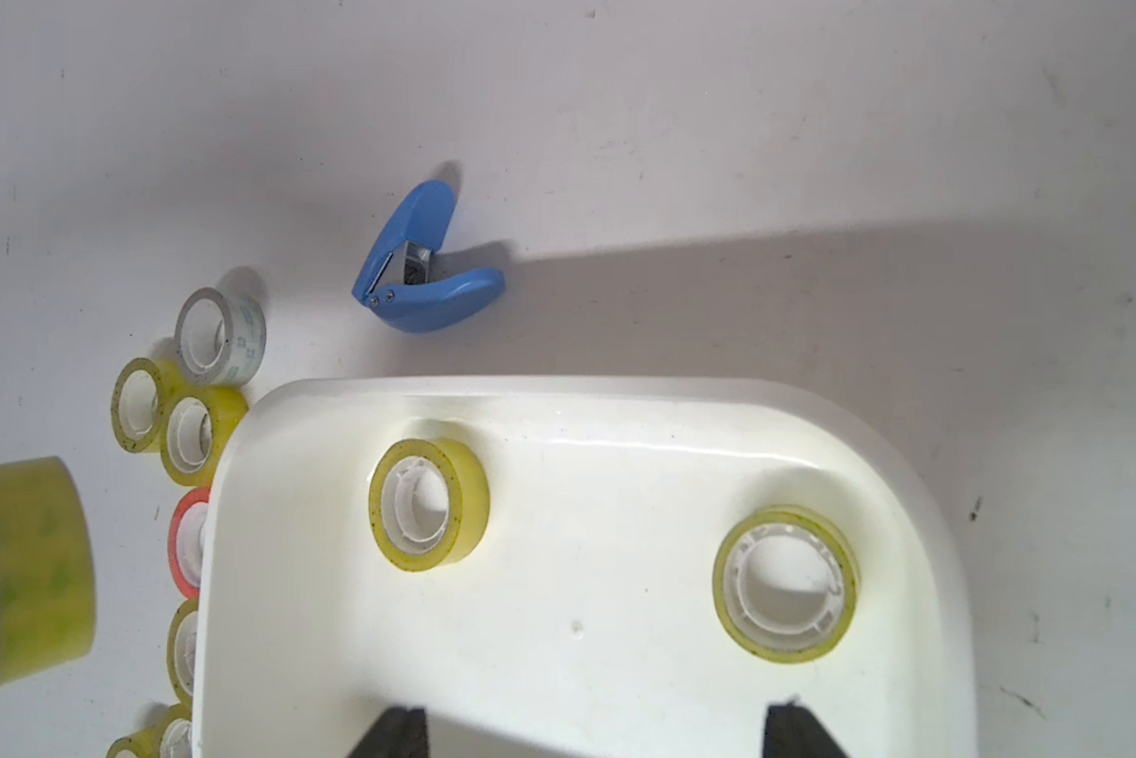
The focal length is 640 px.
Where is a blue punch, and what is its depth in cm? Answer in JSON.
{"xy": [418, 304], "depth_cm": 26.0}
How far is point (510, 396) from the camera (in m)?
0.212
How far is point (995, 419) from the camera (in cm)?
19.0
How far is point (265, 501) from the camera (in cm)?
25.1
